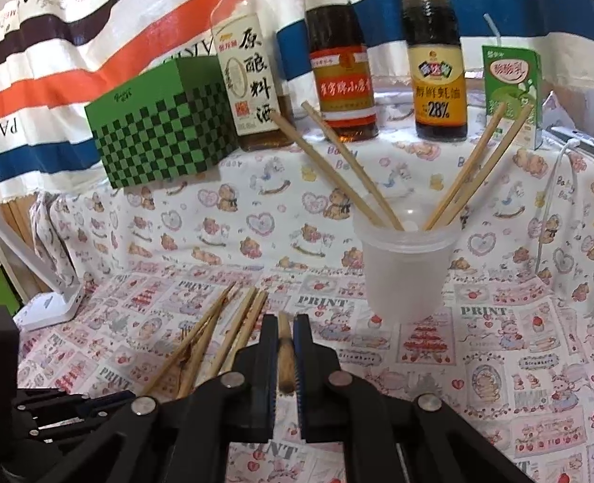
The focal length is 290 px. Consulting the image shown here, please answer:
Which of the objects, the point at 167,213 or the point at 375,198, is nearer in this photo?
the point at 375,198

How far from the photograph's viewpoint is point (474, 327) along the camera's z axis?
0.755ft

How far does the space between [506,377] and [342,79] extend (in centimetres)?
31.3

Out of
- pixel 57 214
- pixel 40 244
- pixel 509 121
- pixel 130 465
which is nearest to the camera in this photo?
pixel 130 465

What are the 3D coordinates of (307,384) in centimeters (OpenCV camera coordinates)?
(0.3, 4.0, 7.4)

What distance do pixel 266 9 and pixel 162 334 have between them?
0.388 m

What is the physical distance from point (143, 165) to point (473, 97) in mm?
440

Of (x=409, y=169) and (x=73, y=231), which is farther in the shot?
(x=73, y=231)

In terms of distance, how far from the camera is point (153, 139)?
289 millimetres

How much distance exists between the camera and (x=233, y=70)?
0.907 feet

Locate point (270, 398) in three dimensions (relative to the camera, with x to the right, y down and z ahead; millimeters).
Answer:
(-7, 43, 71)

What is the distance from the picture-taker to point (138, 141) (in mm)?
294

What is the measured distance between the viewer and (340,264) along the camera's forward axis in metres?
0.349

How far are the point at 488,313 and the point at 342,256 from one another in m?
0.180

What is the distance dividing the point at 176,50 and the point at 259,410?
472 mm

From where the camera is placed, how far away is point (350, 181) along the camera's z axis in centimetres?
28.9

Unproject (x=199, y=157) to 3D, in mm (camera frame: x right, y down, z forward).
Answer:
(-105, -91, 292)

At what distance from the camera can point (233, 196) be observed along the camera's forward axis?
33.3cm

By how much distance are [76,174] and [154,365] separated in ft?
1.263

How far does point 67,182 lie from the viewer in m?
0.389

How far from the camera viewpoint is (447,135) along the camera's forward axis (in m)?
0.249

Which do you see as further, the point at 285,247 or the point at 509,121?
the point at 285,247

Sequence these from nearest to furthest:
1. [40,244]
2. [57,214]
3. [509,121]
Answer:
[509,121]
[57,214]
[40,244]
